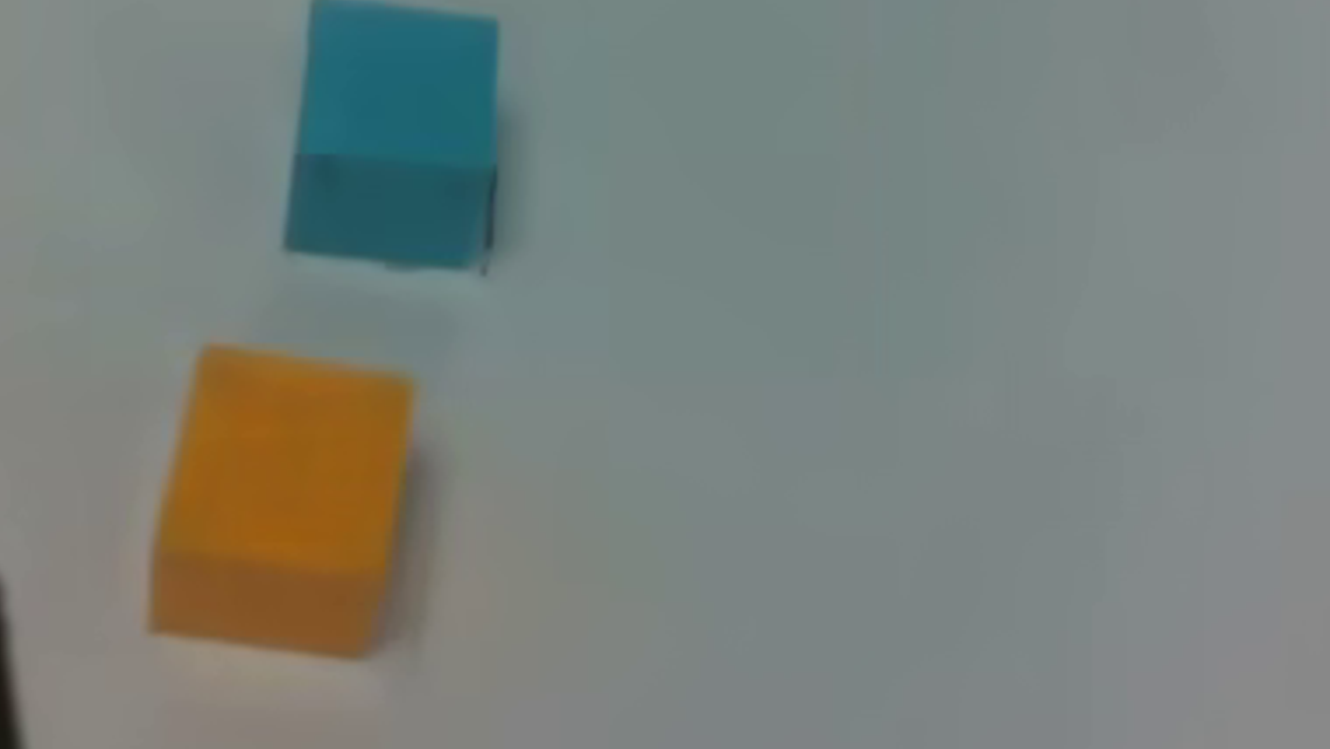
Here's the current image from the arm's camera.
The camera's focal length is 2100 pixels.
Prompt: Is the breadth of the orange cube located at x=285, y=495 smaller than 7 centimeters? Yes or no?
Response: yes

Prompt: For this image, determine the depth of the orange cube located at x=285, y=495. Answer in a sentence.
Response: The depth is 37.4 centimeters.

